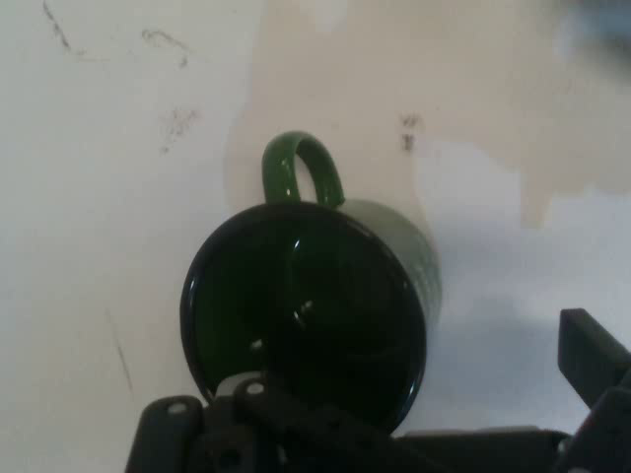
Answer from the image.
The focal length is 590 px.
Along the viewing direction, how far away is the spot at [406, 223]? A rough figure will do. It's 0.25 m away.
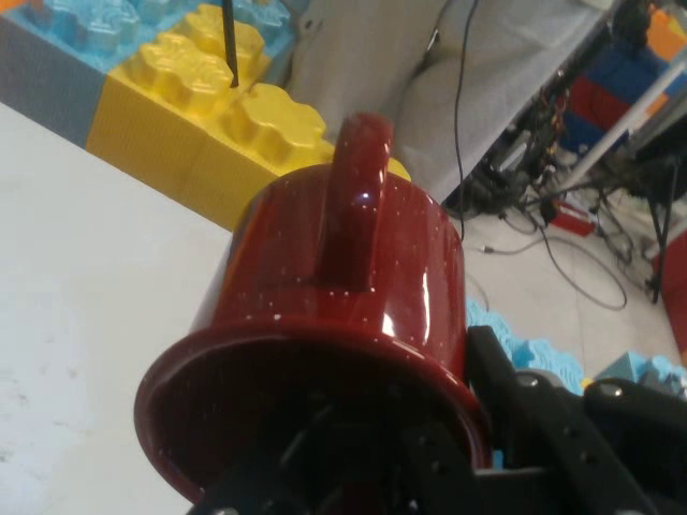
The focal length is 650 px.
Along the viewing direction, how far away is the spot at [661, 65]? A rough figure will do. It's 2.84 m away.
